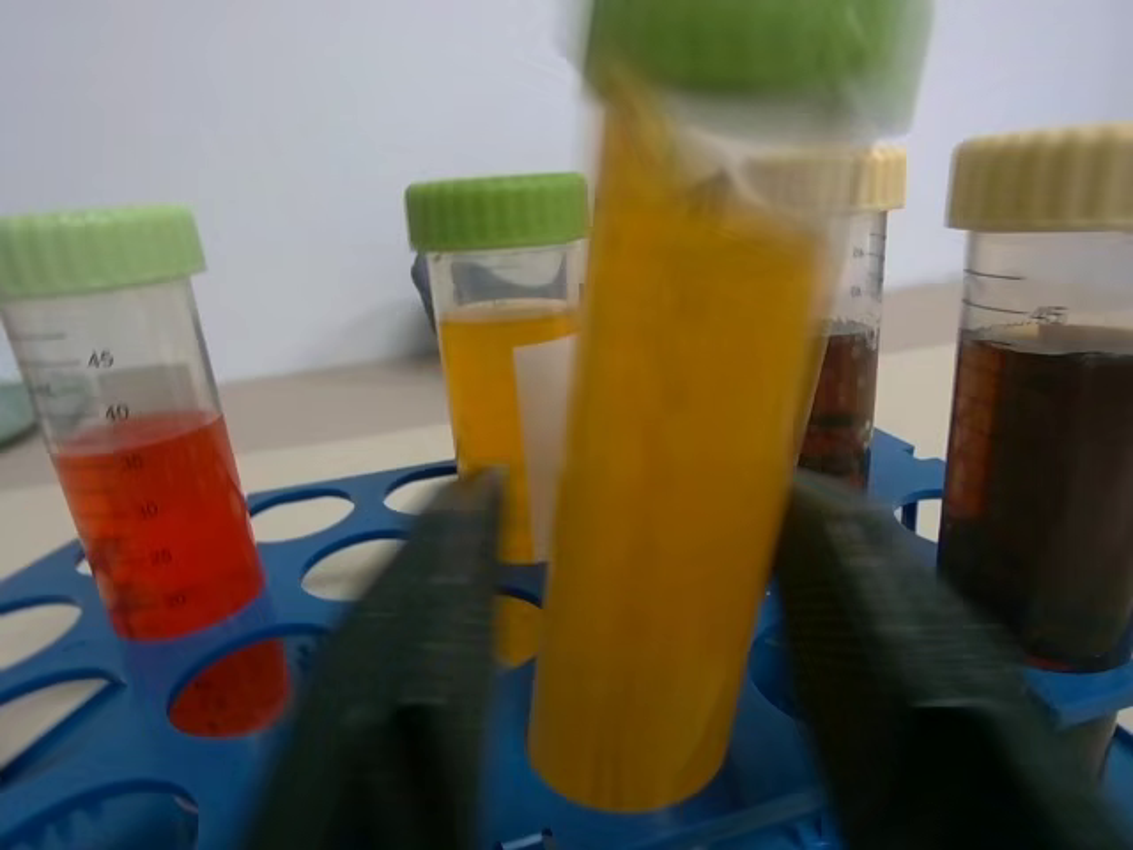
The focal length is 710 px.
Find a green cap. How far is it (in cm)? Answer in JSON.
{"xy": [524, 211], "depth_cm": 13.1}
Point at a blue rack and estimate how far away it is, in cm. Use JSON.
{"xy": [119, 780], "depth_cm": 9.5}
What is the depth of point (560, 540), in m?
0.093
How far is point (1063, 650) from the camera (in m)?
0.108
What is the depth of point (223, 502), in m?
0.139
